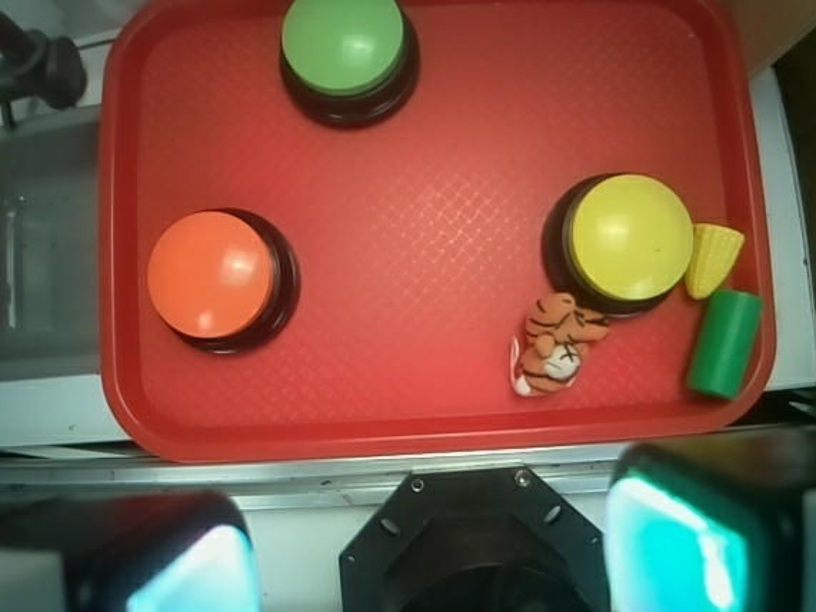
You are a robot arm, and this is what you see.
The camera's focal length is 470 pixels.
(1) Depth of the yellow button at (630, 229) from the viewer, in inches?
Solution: 10
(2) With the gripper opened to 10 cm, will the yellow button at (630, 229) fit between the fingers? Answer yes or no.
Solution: yes
